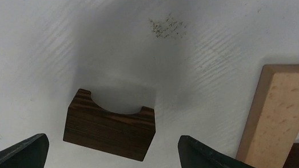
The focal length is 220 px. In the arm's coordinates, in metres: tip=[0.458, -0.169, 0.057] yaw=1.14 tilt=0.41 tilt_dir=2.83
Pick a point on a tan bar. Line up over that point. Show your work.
Tan bar: pixel (275, 116)
Going straight down, the gripper lands at: (113, 137)
Gap right in the image ≈ 0.110 m
Gap up in the image ≈ 0.013 m
Image right, in the arm's axes = (cos(yaw), sin(yaw)) = (cos(1.14), sin(1.14)) = (0.418, 0.909)
Image up, in the arm's axes = (-sin(yaw), cos(yaw)) = (-0.909, 0.418)
Move = gap right × image right + gap up × image up = 0.110 × (0.418, 0.909) + 0.013 × (-0.909, 0.418) = (0.034, 0.105) m
Target = tip + move = (0.458, -0.169) + (0.034, 0.105) = (0.492, -0.064) m
Distance to move = √(0.034² + 0.105²) = 0.110 m
Lined up already (within 0.02 m)? 0.110 ≥ 0.02, so no
